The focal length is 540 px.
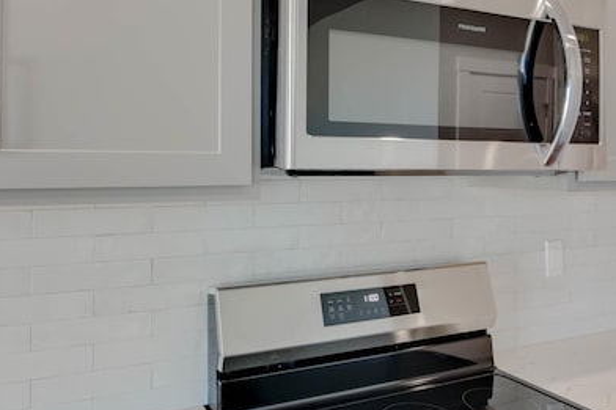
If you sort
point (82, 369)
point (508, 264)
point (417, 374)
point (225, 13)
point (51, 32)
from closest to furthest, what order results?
point (51, 32), point (225, 13), point (82, 369), point (417, 374), point (508, 264)

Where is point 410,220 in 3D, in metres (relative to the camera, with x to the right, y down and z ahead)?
(0.26, 0.04, 1.45)

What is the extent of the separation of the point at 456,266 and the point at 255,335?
58 centimetres

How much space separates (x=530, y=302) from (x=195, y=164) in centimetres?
122

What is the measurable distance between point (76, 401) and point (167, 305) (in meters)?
0.25

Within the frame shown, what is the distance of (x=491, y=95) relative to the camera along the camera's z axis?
1.07m

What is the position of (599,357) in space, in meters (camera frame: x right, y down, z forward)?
(0.80, 0.41, 1.65)

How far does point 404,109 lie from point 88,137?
1.78 feet

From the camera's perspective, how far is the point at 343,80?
0.92m

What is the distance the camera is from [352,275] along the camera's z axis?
4.27 feet

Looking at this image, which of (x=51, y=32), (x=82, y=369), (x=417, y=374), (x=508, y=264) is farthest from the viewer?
(x=508, y=264)

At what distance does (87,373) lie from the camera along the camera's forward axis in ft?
3.51

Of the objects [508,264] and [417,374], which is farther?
[508,264]

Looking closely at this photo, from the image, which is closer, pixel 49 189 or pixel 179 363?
pixel 49 189

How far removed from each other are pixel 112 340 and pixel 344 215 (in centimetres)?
60

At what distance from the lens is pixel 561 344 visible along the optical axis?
1.74 metres

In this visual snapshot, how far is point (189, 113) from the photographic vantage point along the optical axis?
2.85 ft

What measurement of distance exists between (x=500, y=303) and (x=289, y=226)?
720 millimetres

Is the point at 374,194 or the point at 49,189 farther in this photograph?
the point at 374,194

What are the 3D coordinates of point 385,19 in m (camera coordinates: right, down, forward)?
(0.13, -0.33, 0.95)

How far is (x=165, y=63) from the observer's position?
0.84 meters

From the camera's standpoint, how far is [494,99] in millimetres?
1074

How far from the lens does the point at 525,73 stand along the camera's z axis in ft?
3.61
